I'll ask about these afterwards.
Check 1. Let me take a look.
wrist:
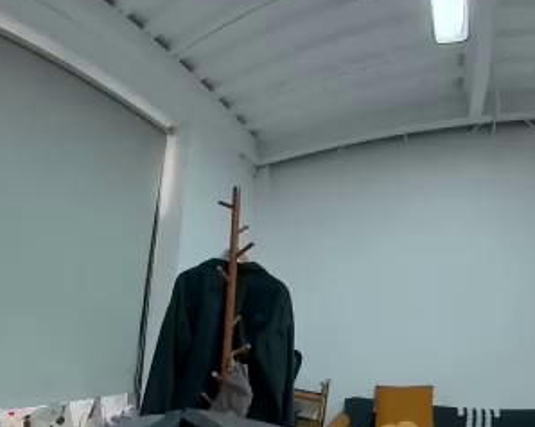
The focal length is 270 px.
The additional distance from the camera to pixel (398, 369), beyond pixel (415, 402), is 0.27 m.
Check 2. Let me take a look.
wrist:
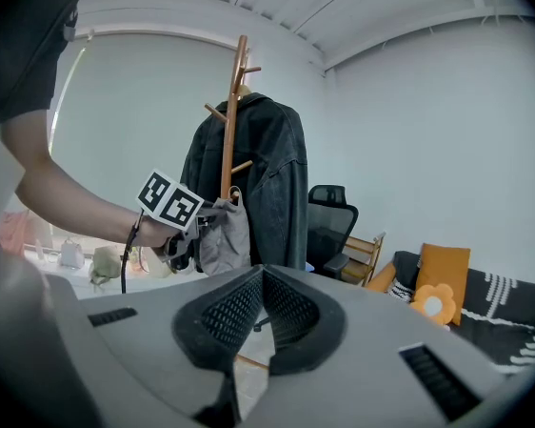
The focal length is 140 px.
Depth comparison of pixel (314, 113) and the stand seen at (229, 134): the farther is pixel (314, 113).
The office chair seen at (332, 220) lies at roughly 1.13 m from the camera.
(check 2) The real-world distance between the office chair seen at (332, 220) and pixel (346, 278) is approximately 0.61 m.
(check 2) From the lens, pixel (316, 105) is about 1.44 m away.
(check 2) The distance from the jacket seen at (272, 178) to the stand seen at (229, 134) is 0.22 m.
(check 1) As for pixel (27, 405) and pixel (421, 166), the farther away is pixel (421, 166).
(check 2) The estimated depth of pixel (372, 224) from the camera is 1.30 m.
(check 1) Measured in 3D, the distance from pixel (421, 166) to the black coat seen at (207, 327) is 2.26 m.
